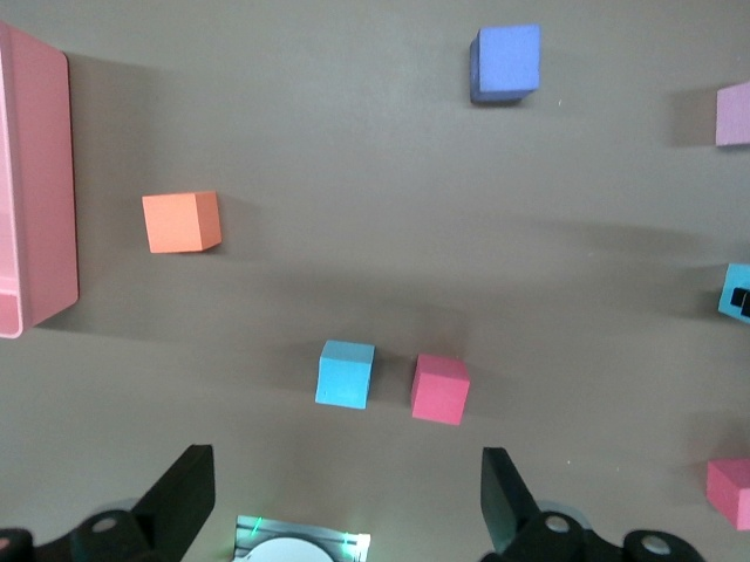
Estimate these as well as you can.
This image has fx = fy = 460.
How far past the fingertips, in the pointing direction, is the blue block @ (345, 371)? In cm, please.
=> roughly 36.0cm
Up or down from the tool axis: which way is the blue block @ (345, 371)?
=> down
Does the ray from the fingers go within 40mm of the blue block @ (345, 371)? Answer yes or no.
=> no
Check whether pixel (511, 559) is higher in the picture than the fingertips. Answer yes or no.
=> no
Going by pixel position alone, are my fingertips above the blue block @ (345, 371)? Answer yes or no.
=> no
